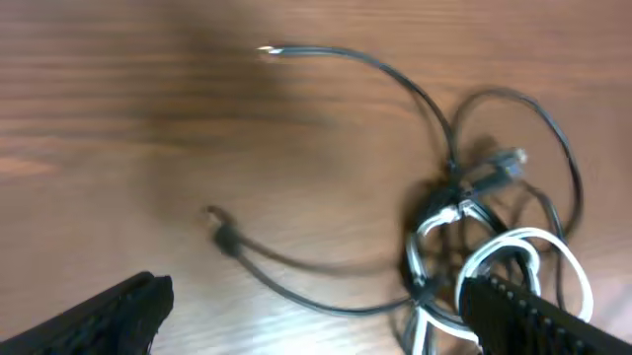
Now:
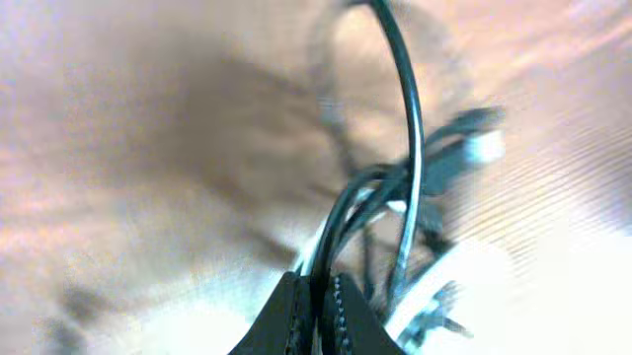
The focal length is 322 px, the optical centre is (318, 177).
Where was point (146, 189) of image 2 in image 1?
[328, 111]
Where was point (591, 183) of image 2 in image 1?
out of view
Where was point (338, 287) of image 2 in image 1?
on the gripper
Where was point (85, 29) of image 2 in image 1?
out of view
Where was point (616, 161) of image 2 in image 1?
out of view
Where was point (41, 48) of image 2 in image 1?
out of view
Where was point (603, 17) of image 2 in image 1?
out of view
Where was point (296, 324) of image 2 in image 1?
on the gripper
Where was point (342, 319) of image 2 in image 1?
on the gripper
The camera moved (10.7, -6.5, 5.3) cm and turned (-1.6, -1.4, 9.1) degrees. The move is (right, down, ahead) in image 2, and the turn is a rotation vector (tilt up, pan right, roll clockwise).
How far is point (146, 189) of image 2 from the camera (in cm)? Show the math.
Same point in image 1: (328, 111)
Lens distortion: small
Corrected for the turn = (328, 111) rotated by (1.6, 1.4, -9.1) degrees = (325, 100)
Shift in x = 325 - 146 = 179 px
Pixels from centre = 325 - 318 = 7 px
Depth = (focal length × move right - pixels from centre × move ahead) / shift = (322 × 10.7 - 7 × 5.3) / 179 = (3445.4 - 37.1) / 179 = 3408.3 / 179 = 19.0 cm
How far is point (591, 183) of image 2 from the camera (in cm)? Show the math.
Same point in image 1: out of view, so can't triangulate
Depth by eye ≈ 25.7 cm
